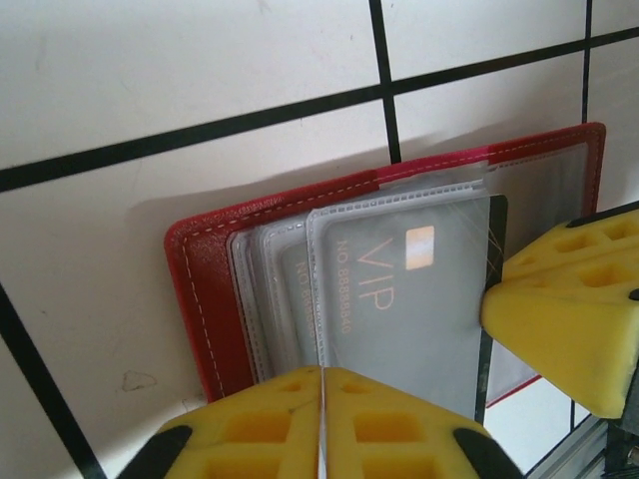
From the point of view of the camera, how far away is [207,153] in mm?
88

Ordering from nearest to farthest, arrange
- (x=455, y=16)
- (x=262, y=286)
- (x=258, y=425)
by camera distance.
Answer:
(x=258, y=425) → (x=262, y=286) → (x=455, y=16)

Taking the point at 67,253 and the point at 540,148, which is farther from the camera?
the point at 540,148

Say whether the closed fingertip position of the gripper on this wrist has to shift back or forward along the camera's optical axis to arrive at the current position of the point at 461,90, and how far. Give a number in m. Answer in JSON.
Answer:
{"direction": "forward", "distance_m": 0.028}

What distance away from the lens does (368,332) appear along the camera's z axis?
0.104 meters

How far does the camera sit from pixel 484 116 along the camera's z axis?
0.130 m

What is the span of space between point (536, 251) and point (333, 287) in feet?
0.229

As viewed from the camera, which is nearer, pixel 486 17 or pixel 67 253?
pixel 67 253

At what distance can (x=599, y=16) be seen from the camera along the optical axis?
14.9 centimetres

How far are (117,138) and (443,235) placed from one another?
8.2 centimetres

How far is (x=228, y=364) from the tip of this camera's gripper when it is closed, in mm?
24

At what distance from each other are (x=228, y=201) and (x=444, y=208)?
0.183 feet

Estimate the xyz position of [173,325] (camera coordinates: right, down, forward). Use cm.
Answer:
(-3.4, 2.0, 9.2)

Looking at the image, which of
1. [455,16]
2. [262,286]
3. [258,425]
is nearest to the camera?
[258,425]

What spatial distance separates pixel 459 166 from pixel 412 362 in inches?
2.37

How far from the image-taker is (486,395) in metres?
0.140

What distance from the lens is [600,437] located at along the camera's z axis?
244mm

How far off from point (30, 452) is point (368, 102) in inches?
4.46

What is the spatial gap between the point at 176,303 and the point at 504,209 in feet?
0.301

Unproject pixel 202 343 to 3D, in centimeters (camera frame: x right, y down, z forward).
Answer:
(-2.7, 2.4, 9.2)

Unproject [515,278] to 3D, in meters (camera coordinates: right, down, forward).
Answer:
(0.058, 0.011, 0.116)

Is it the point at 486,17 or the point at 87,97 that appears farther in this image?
the point at 486,17

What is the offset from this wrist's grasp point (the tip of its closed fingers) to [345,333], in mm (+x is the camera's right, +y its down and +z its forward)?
(6, -11, 8)

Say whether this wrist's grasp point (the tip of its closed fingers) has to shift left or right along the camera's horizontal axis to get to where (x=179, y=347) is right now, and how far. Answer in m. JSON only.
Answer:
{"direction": "left", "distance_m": 0.035}

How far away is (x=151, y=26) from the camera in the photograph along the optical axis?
0.077 m

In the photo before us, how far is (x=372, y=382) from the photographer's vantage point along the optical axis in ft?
0.264

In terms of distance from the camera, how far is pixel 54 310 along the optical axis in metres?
0.079
